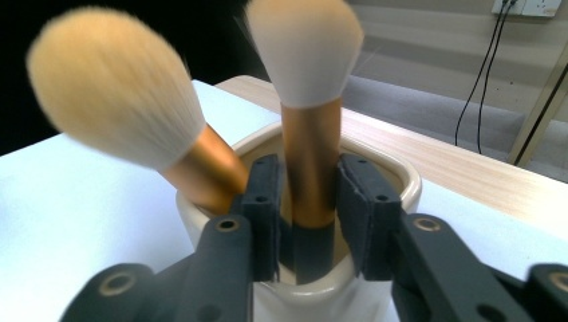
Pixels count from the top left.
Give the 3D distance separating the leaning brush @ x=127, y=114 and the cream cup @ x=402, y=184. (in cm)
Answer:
10.3
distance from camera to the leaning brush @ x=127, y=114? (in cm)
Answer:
8.5
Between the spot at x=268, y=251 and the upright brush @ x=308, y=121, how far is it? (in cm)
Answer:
3.6
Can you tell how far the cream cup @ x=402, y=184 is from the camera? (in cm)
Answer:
11.9
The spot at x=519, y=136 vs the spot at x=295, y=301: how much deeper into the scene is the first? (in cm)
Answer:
108.5
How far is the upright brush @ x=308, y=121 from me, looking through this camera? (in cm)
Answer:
8.2
